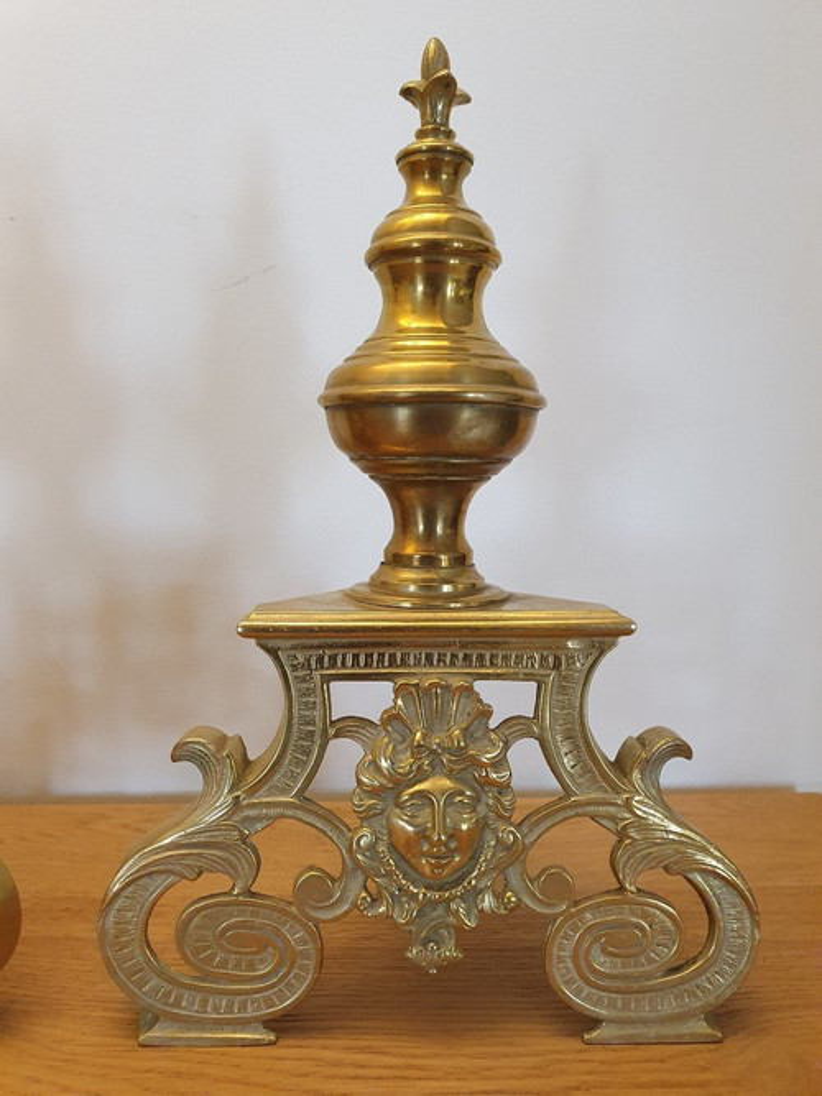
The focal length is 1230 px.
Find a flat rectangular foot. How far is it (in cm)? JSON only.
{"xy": [201, 1034], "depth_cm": 46.1}
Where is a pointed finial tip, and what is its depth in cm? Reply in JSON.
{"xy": [434, 92], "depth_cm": 47.1}
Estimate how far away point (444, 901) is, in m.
0.460
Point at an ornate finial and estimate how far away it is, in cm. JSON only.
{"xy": [429, 368], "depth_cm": 45.0}
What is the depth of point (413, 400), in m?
0.449
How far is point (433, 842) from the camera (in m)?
0.451
